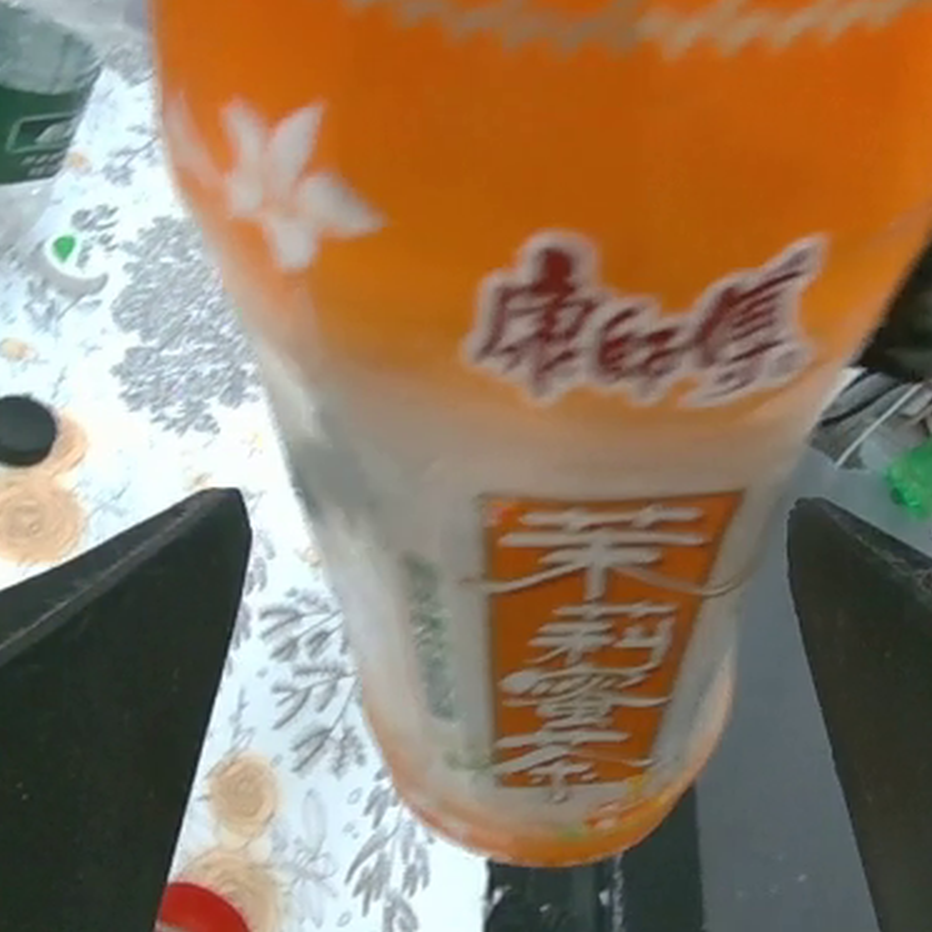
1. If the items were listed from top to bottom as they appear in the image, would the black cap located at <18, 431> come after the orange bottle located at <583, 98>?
yes
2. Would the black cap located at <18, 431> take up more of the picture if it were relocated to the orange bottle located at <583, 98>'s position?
yes
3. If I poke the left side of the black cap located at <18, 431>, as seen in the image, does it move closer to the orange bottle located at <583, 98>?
yes
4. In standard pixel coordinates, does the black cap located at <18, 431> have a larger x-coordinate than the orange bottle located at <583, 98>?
no
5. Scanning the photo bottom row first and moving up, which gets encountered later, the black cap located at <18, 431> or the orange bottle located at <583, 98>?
the orange bottle
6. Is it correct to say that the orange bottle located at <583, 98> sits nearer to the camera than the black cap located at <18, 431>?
yes
